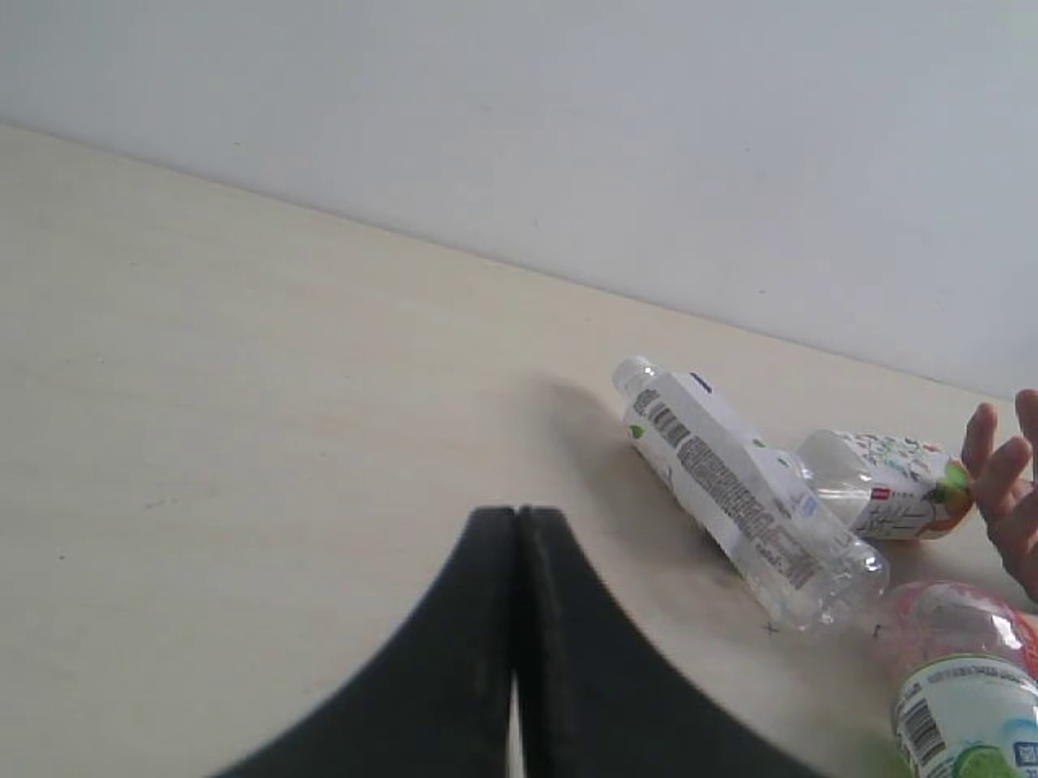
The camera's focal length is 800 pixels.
approx. length of the bottle at pixel 805,566	22.3 cm
